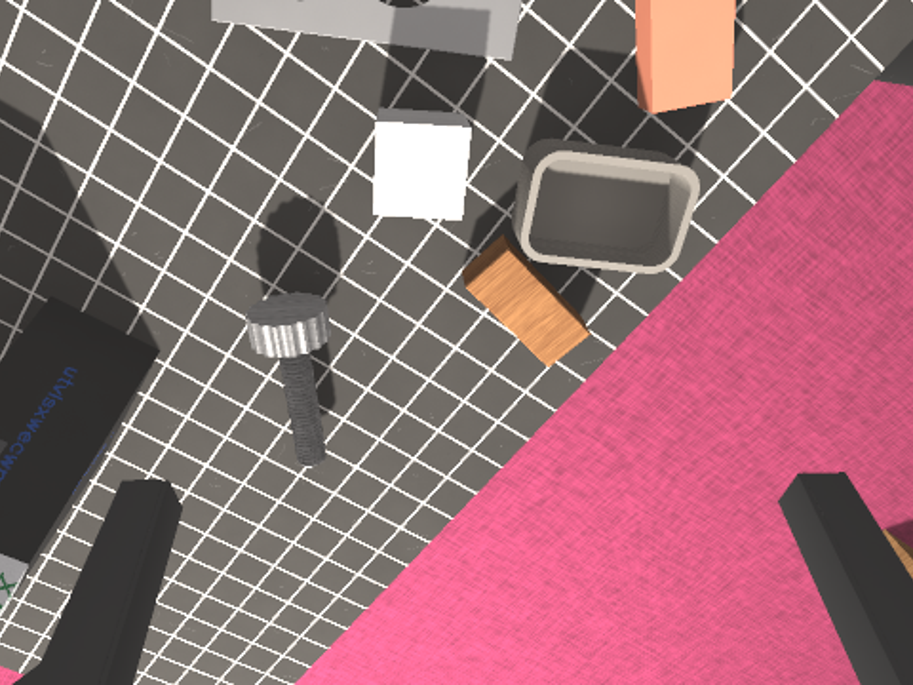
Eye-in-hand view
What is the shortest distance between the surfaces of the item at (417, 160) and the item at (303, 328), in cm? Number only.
6.8

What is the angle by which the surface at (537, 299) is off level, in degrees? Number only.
1

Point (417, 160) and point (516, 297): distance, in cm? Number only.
10.3

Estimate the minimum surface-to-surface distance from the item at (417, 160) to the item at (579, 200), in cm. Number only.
3.5

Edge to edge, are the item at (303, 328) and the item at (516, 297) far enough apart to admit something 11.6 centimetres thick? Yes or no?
No.

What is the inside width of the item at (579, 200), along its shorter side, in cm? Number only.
5.2

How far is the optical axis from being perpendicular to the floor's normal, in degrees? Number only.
62

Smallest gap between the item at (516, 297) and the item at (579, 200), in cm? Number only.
0.6

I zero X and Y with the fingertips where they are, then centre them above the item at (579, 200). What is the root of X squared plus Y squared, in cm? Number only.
9.9

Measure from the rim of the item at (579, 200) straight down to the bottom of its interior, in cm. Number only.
3.0

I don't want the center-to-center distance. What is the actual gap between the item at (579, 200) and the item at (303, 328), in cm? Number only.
11.7

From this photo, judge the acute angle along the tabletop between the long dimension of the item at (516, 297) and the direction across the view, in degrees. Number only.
47

